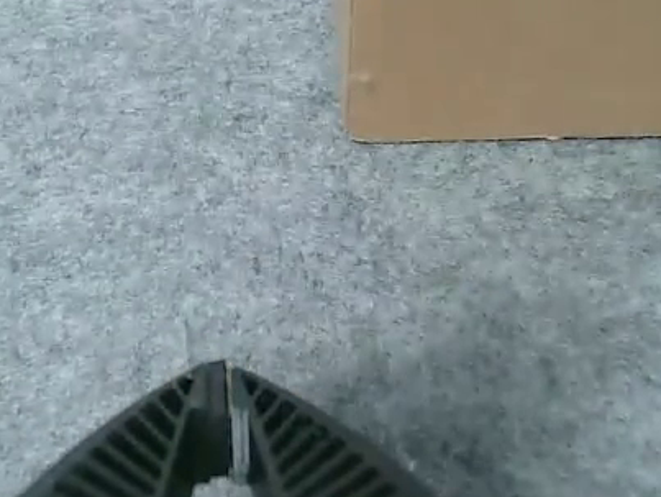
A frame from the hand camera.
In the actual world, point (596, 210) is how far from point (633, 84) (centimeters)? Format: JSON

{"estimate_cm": 4.1}

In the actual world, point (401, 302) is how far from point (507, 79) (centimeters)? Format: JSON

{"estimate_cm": 7.8}

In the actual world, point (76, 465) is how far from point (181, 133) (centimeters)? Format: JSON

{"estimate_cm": 16.9}

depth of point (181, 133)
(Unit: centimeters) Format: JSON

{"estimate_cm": 25.3}

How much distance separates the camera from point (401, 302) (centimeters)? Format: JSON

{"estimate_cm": 21.4}

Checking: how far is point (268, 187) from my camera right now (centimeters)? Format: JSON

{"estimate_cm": 23.9}

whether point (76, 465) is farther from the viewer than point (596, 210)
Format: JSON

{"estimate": false}

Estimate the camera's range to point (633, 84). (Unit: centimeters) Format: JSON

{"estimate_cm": 23.8}

